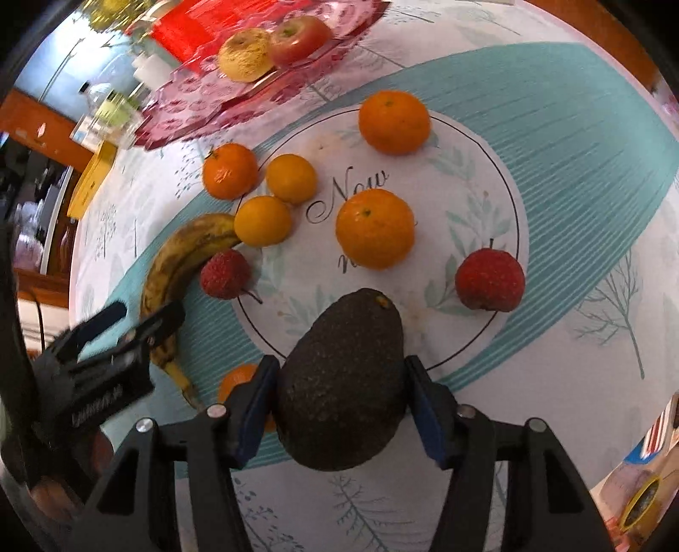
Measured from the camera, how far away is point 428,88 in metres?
0.155

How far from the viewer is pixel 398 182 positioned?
0.487 ft

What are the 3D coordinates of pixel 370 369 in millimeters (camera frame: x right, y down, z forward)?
(11, 28, 91)

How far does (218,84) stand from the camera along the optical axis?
0.716 feet

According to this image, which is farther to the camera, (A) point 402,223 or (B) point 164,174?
(B) point 164,174

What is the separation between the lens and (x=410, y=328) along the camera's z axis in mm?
133

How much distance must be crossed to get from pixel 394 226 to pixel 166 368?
0.190 meters

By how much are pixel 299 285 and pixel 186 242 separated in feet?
0.294

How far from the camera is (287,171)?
143 millimetres

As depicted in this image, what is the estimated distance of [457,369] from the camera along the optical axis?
0.122m

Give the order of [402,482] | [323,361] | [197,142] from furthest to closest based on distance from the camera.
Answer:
[197,142] > [402,482] > [323,361]

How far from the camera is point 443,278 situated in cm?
13.2

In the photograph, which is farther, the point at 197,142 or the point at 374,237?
the point at 197,142

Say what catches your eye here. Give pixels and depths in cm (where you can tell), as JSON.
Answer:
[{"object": "small orange", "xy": [239, 377]}, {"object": "dark avocado", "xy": [343, 382], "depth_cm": 8.8}]

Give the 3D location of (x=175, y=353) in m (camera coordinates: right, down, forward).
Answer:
(-0.132, 0.048, 0.172)

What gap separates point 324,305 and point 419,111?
0.427 ft

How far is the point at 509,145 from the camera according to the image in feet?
0.425
